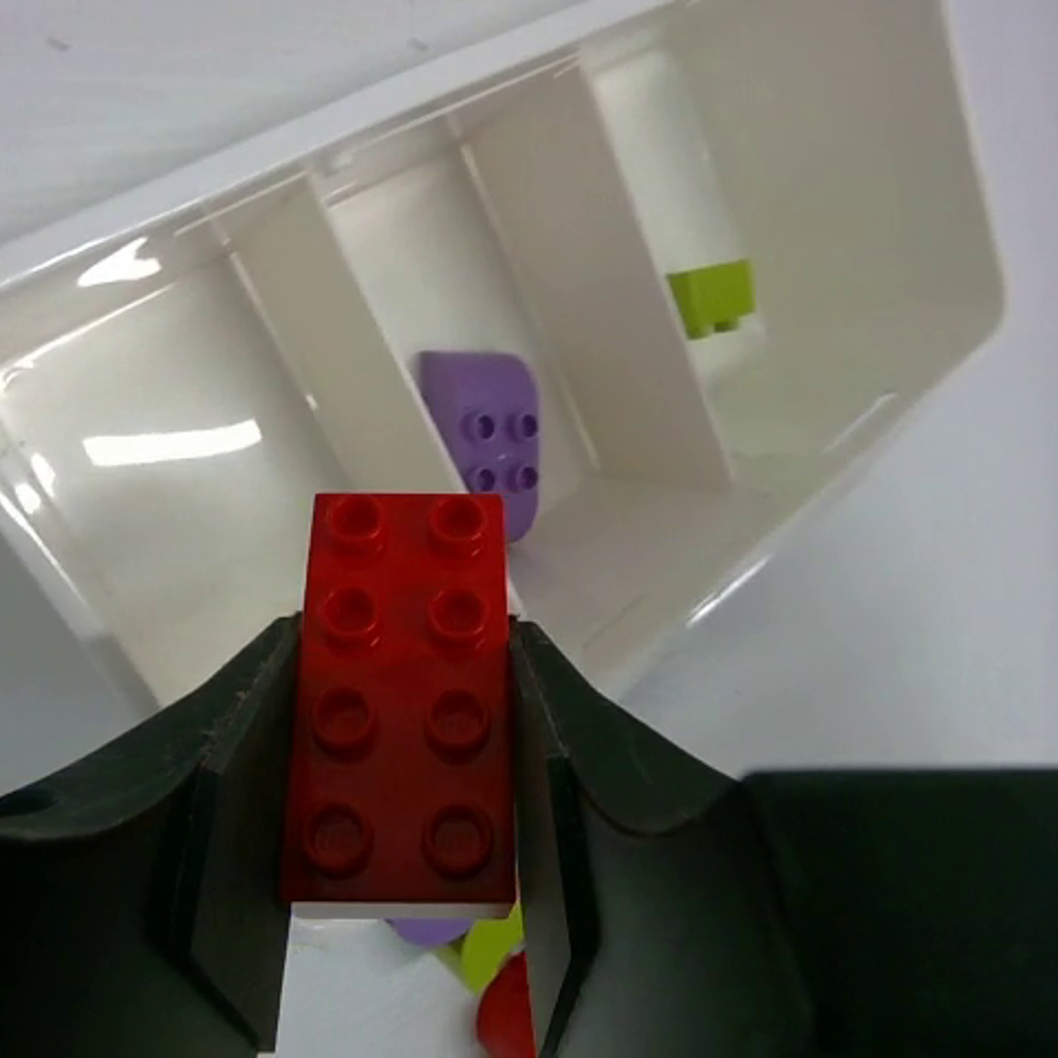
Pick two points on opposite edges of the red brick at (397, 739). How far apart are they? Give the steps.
Real span ≈ 6.3 cm
Opposite edges: (397, 494), (397, 900)
Apparent span = 900 - 494 = 406 px
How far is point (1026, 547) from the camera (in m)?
0.483
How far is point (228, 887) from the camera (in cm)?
8.7
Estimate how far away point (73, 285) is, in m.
0.171
